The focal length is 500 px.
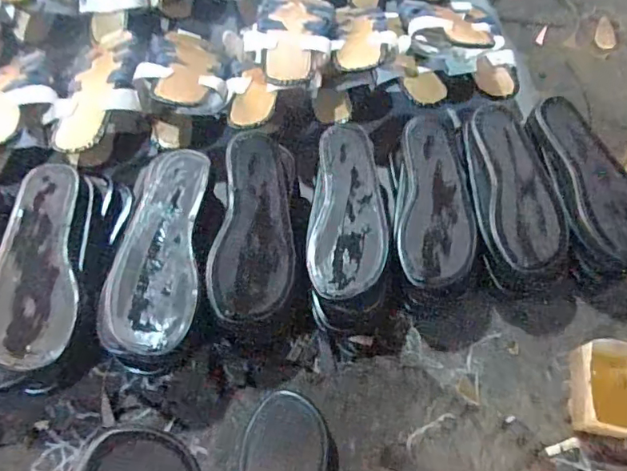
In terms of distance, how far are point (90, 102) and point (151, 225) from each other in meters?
0.213

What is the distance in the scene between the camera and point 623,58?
2.681ft

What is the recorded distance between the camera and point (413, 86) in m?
0.700

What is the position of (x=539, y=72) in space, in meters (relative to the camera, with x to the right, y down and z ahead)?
(0.381, -0.273, 0.824)

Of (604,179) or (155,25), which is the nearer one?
(604,179)

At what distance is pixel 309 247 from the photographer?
1.865 feet

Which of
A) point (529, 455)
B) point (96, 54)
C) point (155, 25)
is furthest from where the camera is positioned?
point (155, 25)

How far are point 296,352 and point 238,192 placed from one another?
0.201 m

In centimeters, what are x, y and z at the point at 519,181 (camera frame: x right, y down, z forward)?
(25.4, -6.6, 60.0)

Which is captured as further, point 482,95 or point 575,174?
point 482,95

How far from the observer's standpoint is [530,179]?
598mm

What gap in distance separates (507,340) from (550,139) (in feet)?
0.855

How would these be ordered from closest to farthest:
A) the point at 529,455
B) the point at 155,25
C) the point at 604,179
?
the point at 529,455 < the point at 604,179 < the point at 155,25

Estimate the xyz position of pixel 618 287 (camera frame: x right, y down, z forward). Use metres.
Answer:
(0.400, 0.068, 0.626)

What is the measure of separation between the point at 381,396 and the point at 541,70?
0.607 metres

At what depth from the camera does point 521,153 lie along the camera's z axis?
0.617 m

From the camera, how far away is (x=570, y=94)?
2.641 ft

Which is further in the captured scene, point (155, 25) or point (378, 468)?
point (155, 25)

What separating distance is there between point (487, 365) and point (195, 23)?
70.3 cm

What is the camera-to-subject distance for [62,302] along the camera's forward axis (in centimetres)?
52.6

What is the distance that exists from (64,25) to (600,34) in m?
0.892

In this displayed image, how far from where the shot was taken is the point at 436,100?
69.4 centimetres

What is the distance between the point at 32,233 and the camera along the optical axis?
56.0 centimetres
